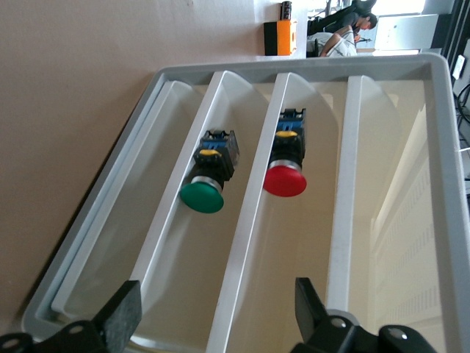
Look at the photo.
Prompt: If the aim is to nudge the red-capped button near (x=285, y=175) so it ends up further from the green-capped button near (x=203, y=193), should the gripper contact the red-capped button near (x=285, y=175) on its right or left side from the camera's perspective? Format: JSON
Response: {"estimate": "left"}

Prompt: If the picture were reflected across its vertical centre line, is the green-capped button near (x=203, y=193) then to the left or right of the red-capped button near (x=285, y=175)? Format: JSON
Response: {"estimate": "right"}

